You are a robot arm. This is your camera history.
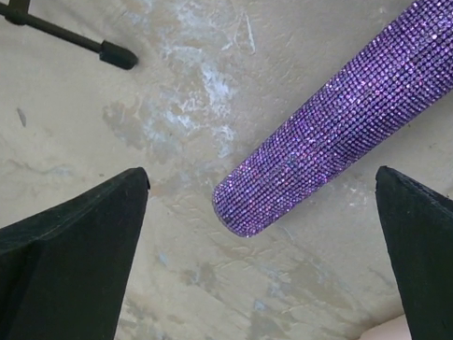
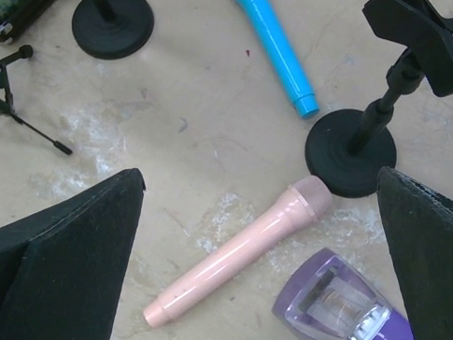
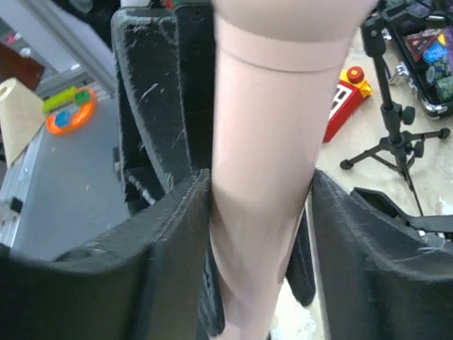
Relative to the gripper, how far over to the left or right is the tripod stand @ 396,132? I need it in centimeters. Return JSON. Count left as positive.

{"left_cm": -16.5}

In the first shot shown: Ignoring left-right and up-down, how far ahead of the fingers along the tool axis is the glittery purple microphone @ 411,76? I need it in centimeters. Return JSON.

{"answer_cm": 4.8}

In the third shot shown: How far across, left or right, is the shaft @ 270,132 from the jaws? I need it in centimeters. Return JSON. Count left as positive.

{"left_cm": -0.4}

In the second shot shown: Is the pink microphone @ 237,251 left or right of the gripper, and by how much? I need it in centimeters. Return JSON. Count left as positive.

{"left_cm": 2.4}

